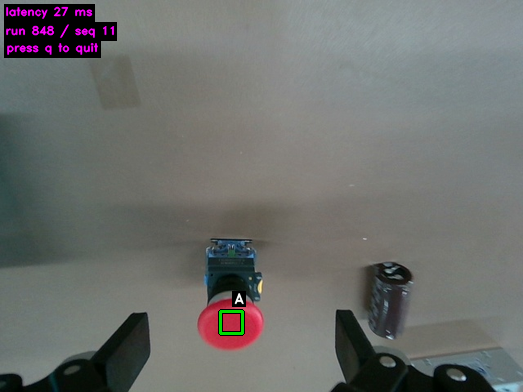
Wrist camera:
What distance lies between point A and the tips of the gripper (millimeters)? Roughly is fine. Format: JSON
{"result_mm": 27}
